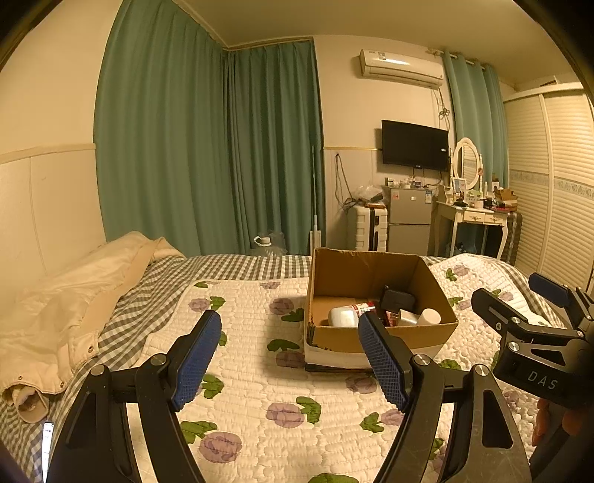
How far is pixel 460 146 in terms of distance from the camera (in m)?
1.566

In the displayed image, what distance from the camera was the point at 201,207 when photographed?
1.615 m

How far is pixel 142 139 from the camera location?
3.047 feet

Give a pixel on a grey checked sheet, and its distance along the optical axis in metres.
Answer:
(237, 262), 0.603 metres

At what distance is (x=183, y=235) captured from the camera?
4.570 feet

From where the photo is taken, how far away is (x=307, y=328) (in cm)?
26.3

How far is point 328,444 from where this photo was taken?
0.614 ft

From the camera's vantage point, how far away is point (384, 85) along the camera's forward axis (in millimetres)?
1625

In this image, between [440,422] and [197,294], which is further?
[197,294]

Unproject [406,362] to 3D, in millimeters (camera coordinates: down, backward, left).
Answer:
(39, -68, -43)

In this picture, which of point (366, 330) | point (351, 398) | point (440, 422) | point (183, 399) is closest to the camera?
point (183, 399)

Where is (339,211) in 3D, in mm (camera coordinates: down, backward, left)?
(-414, -2132, -491)

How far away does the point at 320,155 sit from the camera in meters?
1.999

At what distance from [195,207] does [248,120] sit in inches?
45.11

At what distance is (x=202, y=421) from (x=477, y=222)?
220.9 cm

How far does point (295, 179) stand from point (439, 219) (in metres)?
1.468

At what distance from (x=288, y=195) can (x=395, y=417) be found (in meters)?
2.110

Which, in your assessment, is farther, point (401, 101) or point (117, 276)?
point (401, 101)

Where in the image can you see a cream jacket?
(74, 297)
